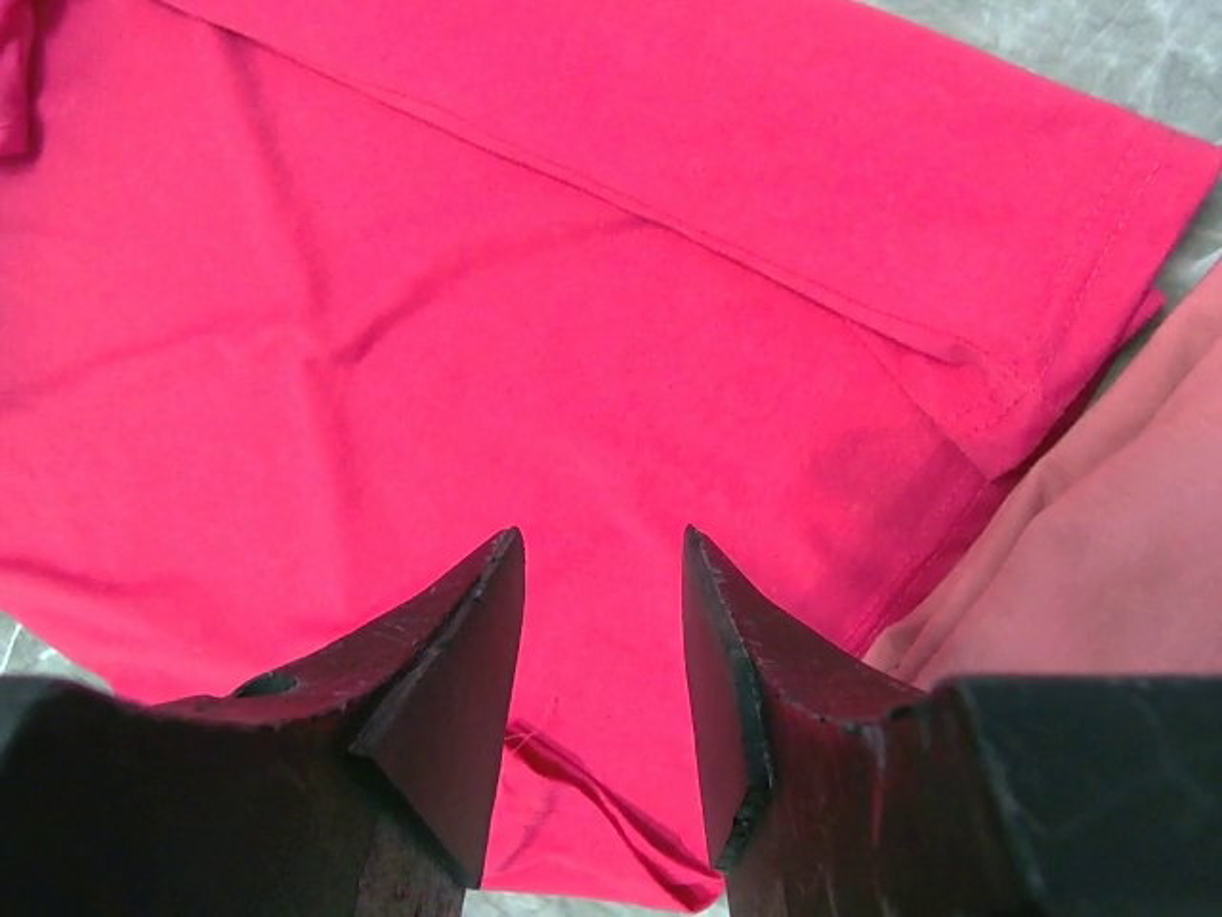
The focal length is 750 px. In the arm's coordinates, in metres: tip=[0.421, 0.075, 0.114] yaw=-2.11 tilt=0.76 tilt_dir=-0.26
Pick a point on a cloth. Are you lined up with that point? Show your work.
Cloth: at (375, 285)
Going straight down, the gripper lands at: (688, 468)
Gap right in the image ≈ -0.110 m
Gap up in the image ≈ 0.060 m
Image right, in the arm's axes = (cos(yaw), sin(yaw)) = (cos(-2.11), sin(-2.11)) = (-0.513, -0.858)
Image up, in the arm's axes = (-sin(yaw), cos(yaw)) = (0.858, -0.513)
Move = gap right · image right + gap up · image up = -0.110 · (-0.513, -0.858) + 0.060 · (0.858, -0.513) = (0.108, 0.064) m
New position = tip + move = (0.421, 0.075) + (0.108, 0.064) = (0.529, 0.139) m
Length of the move = √(0.108² + 0.064²) = 0.126 m
Lined up (within 0.02 m)? 0.126 ≥ 0.02, so no
